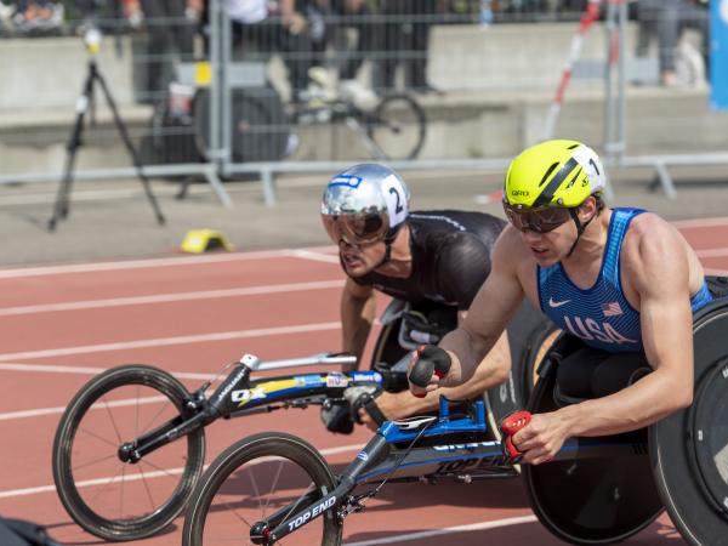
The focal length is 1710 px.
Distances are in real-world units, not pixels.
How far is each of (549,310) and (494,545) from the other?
111 centimetres

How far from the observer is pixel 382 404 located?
6566 millimetres

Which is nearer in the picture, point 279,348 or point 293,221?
point 279,348

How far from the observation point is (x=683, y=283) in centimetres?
547

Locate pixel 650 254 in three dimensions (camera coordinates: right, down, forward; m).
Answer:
(0.92, -0.06, 5.50)

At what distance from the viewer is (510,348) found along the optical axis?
6917 millimetres

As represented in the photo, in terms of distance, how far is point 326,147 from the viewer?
1731cm

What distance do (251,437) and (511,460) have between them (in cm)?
83

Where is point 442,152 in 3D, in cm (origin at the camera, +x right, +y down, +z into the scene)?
(84, -130, 1834)

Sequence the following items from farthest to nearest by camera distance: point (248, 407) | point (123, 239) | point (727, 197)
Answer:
point (727, 197)
point (123, 239)
point (248, 407)

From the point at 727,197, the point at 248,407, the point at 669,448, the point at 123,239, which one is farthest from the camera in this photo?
the point at 727,197

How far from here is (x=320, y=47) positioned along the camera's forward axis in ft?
54.4

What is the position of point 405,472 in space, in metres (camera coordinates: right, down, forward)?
(0.14, 0.67, 5.70)

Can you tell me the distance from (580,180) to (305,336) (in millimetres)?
5435

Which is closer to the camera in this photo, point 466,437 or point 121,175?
point 466,437

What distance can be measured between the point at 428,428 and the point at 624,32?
11.8 metres

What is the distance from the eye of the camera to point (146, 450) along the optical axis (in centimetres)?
650

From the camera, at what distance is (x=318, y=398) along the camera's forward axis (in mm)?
6660

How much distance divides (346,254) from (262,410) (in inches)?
28.1

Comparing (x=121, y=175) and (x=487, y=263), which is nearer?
(x=487, y=263)

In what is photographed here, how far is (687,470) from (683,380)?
34 cm

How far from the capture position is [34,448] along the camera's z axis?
8.10 metres

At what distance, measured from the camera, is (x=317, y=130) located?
1714cm
